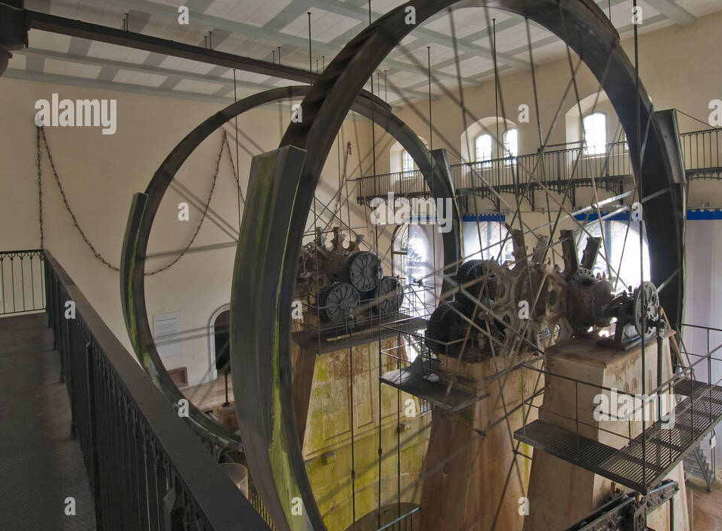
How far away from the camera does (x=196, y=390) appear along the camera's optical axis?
9590mm

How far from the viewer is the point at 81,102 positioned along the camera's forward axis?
8.71m

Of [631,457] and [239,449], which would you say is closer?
[631,457]

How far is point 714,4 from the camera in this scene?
17.8ft

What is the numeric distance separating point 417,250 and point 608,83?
8035 millimetres

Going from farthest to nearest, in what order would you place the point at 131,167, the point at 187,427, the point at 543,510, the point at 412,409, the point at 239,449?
the point at 131,167
the point at 412,409
the point at 239,449
the point at 543,510
the point at 187,427

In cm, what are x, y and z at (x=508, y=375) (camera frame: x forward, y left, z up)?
(392, -120, -89)

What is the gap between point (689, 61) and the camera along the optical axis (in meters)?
5.91

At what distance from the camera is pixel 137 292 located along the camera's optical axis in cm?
479

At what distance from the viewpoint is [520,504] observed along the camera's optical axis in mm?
4004

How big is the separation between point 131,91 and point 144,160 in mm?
1187

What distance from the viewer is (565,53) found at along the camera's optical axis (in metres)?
7.27

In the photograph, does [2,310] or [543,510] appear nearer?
[543,510]

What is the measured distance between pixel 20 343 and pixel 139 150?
5.79 metres

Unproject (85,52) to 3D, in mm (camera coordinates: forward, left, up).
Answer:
(7030, 3707, 2909)

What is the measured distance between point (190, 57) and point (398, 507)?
5299mm

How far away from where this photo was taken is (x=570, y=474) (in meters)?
2.93

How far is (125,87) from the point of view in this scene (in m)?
8.79

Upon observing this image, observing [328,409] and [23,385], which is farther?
[328,409]

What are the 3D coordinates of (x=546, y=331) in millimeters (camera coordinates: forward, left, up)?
(3868, -1504, -532)

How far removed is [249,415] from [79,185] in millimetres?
8311

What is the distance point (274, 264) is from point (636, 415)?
2.70m

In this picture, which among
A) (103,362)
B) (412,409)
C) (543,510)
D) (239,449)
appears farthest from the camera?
(412,409)
